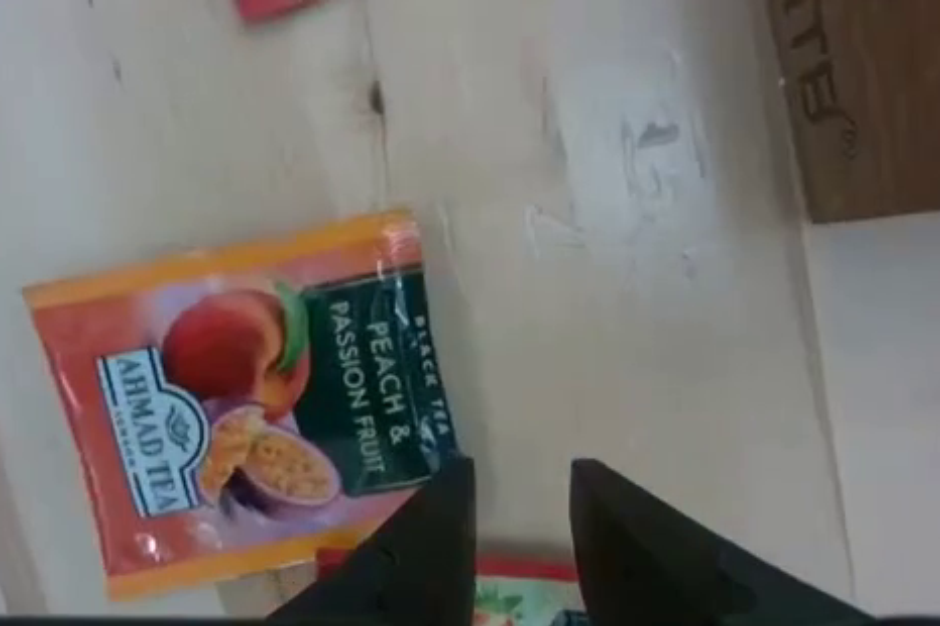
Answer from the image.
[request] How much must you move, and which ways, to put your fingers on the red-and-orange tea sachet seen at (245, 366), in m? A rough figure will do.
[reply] To get to the red-and-orange tea sachet seen at (245, 366): 0.05 meters left, 0.01 meters up and 0.03 meters forward.
